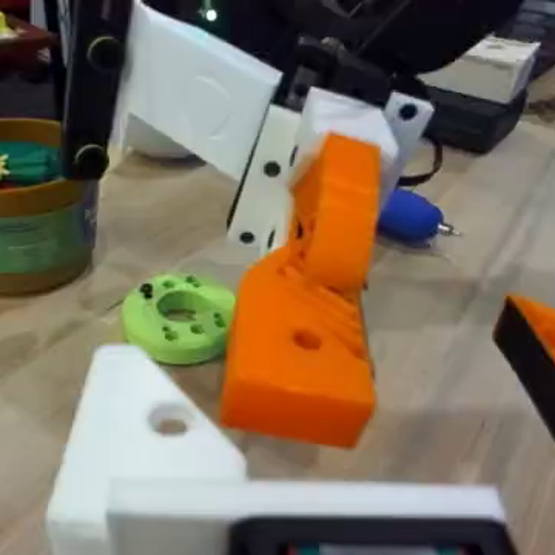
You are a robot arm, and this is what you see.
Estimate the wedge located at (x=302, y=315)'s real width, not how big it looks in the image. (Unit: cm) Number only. 4
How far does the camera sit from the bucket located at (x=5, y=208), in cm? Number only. 39
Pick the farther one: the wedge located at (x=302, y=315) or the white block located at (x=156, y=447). wedge
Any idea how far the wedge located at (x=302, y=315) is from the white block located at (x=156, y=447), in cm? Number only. 6
